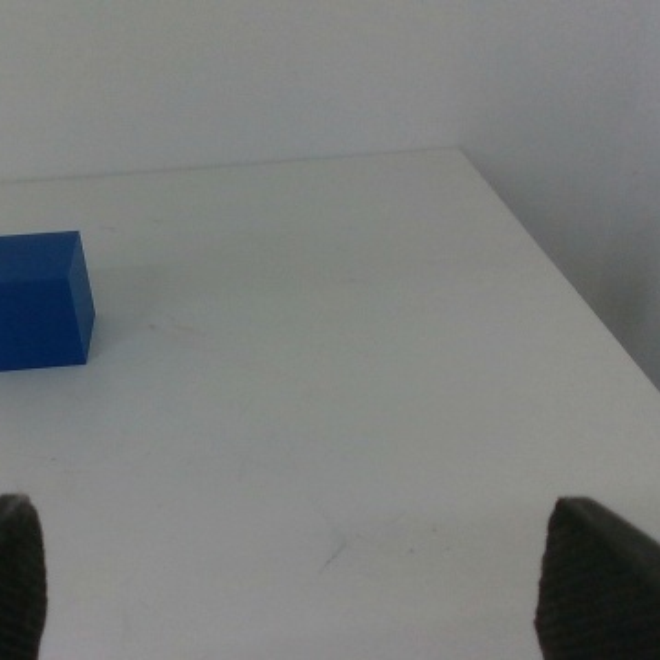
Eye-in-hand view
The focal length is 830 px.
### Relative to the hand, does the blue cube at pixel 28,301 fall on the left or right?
left

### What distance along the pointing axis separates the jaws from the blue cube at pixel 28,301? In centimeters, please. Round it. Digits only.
27

